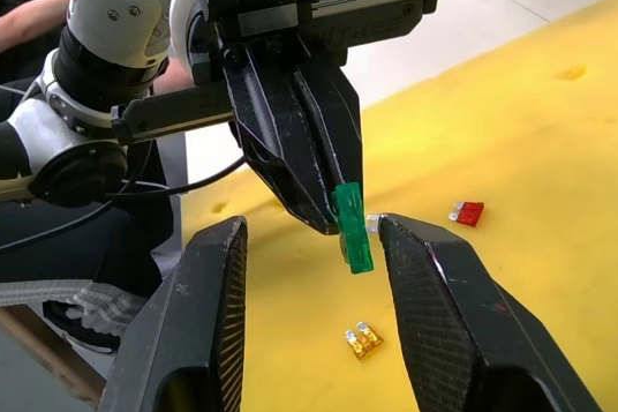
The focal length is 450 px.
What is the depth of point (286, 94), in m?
0.126
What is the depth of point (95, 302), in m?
0.645
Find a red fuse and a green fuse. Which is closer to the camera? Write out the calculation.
Red fuse: pixel (469, 212), depth: about 30.0 cm
Green fuse: pixel (348, 203), depth: about 10.0 cm
Depths: 10.0 < 30.0
Closer: green fuse
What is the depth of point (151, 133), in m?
0.167
